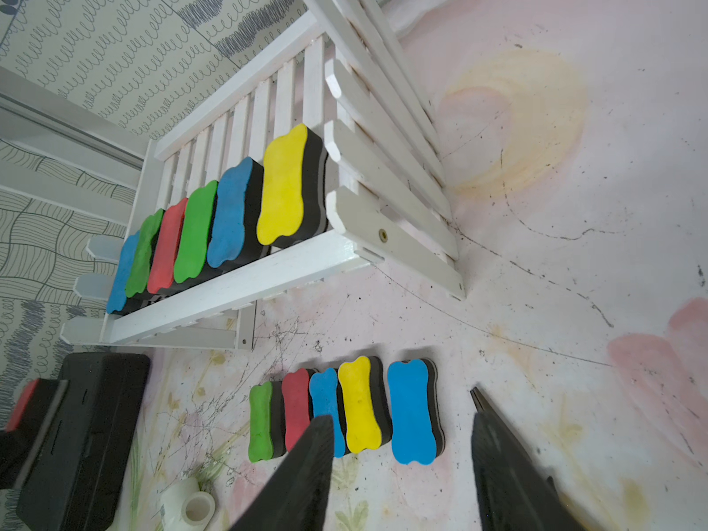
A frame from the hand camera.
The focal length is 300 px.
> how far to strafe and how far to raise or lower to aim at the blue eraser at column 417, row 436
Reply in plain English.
1.2 cm right and 12.9 cm down to line up with the blue eraser at column 417, row 436.
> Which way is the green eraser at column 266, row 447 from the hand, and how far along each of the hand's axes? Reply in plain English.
Approximately 13.7 cm left, 20.6 cm down and 12.7 cm forward.
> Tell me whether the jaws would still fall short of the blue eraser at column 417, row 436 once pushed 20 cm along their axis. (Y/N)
N
